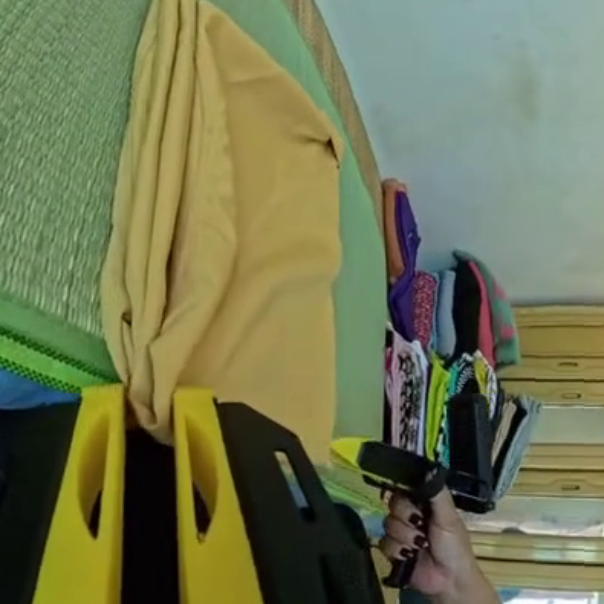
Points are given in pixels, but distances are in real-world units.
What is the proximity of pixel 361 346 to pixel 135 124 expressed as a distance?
36.72 inches

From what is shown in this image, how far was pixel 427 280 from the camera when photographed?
2432 mm

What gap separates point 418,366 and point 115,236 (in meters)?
1.45

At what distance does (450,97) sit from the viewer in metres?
1.62

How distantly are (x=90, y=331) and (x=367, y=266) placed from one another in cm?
119.4

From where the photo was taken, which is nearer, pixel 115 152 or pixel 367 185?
pixel 115 152

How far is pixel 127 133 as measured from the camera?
1.021 ft

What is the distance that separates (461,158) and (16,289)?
2011 mm

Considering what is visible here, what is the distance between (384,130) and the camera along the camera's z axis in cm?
182.1

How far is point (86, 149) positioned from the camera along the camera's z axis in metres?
0.27

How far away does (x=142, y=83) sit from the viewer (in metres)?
0.33

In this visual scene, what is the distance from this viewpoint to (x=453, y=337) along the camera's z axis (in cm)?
229.3

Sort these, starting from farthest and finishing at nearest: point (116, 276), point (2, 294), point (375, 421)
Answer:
point (375, 421)
point (116, 276)
point (2, 294)

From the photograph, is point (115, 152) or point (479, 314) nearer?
point (115, 152)

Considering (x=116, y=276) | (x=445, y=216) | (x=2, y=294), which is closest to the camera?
(x=2, y=294)

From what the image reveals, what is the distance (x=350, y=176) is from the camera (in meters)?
1.29

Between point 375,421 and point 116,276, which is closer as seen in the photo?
point 116,276

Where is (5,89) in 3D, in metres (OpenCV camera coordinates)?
(-0.162, -0.142, 0.207)

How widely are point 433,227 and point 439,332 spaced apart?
54.1cm

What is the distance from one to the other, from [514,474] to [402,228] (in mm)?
1243

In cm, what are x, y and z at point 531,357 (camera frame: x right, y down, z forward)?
(146.5, 26.1, 261.6)

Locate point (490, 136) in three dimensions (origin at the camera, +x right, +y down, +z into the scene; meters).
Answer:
(0.816, -0.700, 1.756)

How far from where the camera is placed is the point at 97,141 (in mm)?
283
